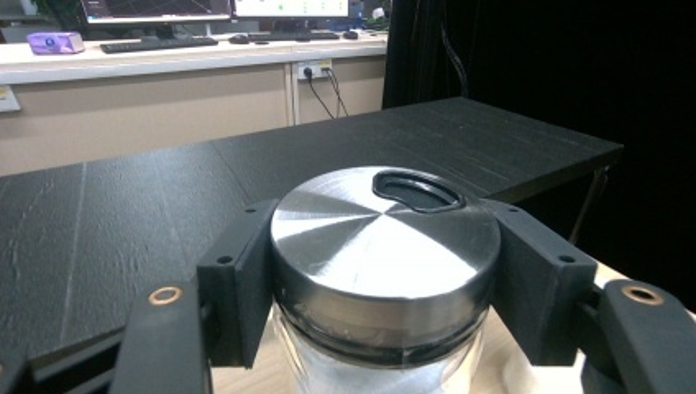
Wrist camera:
> Is the point at <578, 64> more in the foreground than the point at <178, 117>? Yes or no?
yes
> So which is further, the point at <240, 94> or the point at <489, 109>?
point at <240, 94>
> Estimate the camera's range to the point at <389, 53>. In cm, please. Number only.
151
> quick q: the point at <657, 100> farther from cam than the point at <324, 63>? Yes or no?
no
> I'd like to know the distance between the point at <240, 94> and the point at <178, 117>. In cm, please. Number only.
27
